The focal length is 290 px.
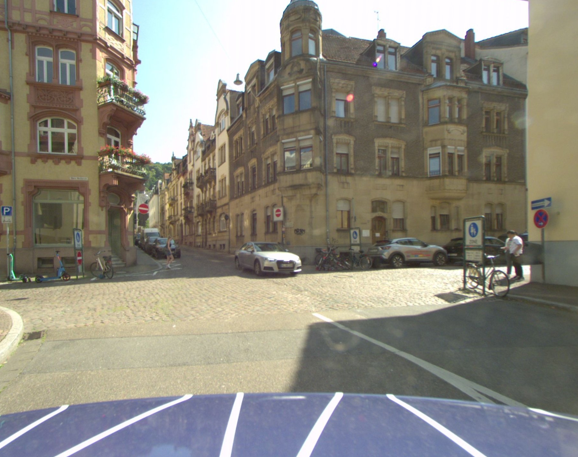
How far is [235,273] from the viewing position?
13.8m

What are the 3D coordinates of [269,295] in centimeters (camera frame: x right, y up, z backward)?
(-64, -198, -855)

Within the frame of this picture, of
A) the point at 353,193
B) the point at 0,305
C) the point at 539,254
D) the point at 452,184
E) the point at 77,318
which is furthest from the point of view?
the point at 452,184

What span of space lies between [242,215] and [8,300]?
18606mm

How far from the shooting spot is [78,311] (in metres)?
6.29

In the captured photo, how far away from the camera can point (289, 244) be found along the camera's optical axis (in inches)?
719

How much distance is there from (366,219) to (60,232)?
19.9 meters

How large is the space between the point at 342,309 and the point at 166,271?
1091 centimetres

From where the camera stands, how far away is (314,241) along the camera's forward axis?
58.3ft

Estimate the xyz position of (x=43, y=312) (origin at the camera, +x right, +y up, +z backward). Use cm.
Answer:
(-596, -203, -608)

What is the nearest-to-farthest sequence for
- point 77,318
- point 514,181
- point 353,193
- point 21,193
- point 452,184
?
point 77,318 → point 21,193 → point 353,193 → point 452,184 → point 514,181

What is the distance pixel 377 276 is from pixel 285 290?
5.40m

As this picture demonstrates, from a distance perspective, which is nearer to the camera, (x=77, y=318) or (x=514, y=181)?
(x=77, y=318)

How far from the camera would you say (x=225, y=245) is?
93.9ft

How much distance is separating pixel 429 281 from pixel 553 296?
11.7ft

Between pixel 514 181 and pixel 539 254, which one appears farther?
pixel 514 181

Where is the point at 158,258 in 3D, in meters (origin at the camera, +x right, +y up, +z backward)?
(-9.83, -2.24, -20.44)

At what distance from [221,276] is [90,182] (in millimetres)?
8064

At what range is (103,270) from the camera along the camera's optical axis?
11.0m

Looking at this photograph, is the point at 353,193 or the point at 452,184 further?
the point at 452,184

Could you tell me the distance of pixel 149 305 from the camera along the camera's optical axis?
703 centimetres

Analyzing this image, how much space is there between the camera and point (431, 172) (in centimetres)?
2518

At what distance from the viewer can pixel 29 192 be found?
12.0m
